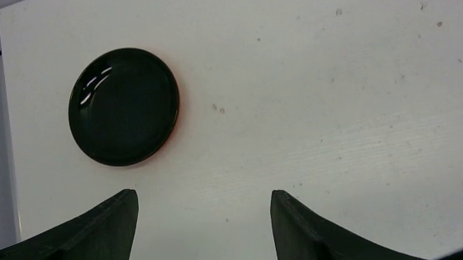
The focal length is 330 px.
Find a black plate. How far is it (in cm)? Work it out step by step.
Location: (124, 99)
Endpoints: (123, 48), (123, 165)
Size in pixels = 165 - 48 = 117 px
Physical size ~ 14.7 cm
Distance = focal length * physical size / size in pixels = 330 * 14.7 / 117 = 41.5 cm
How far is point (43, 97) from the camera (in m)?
0.454
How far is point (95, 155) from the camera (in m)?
0.404
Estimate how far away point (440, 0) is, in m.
0.356
